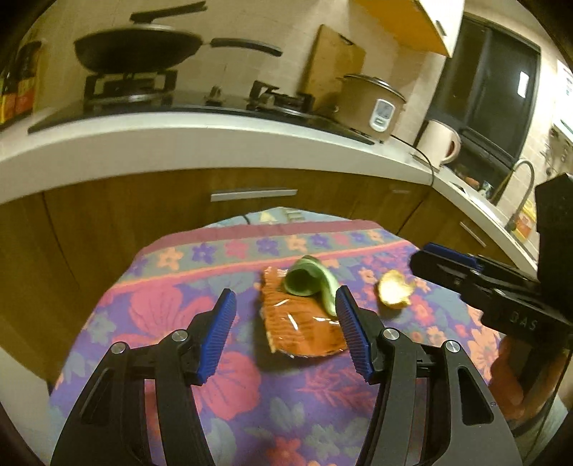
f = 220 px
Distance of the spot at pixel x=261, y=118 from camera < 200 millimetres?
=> no
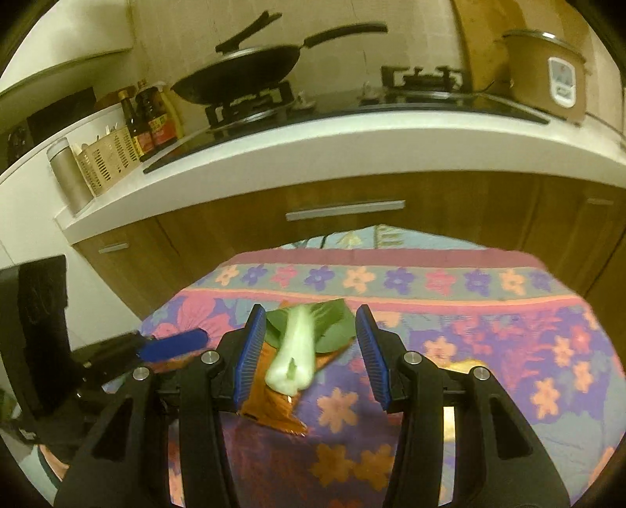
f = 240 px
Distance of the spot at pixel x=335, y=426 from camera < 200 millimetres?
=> yes
